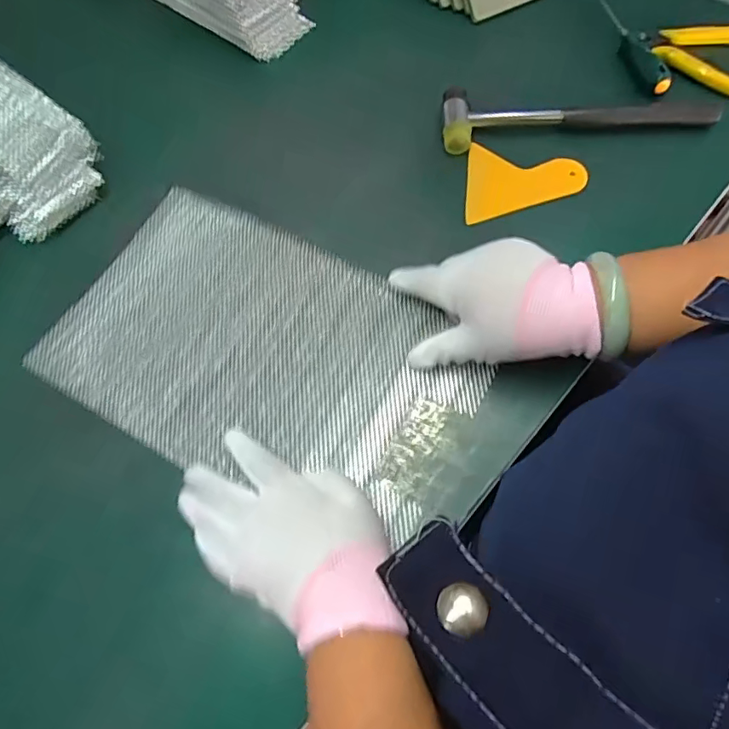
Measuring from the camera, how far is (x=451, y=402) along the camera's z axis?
392 mm

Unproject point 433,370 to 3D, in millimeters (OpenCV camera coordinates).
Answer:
(53, 5, 400)

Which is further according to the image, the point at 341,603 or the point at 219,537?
the point at 219,537

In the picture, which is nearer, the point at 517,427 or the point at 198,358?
the point at 517,427

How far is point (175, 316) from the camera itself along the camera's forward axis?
0.429 m

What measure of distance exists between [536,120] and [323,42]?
0.236m

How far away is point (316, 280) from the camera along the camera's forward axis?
427 mm

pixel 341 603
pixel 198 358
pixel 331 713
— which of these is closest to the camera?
pixel 331 713

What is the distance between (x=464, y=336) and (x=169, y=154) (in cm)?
37.6

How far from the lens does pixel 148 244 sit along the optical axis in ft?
1.498

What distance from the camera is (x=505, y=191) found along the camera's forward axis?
0.469 meters

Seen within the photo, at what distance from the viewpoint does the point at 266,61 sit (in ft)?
1.740

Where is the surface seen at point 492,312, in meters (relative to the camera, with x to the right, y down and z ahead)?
(0.087, -0.036, 0.356)

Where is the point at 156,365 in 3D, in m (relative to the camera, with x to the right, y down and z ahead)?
(-0.165, 0.001, 0.414)

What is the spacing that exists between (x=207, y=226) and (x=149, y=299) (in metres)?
0.081

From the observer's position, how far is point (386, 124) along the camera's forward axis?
482 mm

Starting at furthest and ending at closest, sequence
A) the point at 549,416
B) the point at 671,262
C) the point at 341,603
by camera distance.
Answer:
the point at 549,416
the point at 671,262
the point at 341,603

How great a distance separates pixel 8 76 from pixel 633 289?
0.531 meters

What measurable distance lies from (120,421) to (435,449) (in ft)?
0.788

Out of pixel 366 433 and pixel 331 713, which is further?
pixel 366 433

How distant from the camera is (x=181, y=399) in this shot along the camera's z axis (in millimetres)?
404

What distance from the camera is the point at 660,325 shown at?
0.333 meters

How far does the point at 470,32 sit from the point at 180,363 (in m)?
0.431
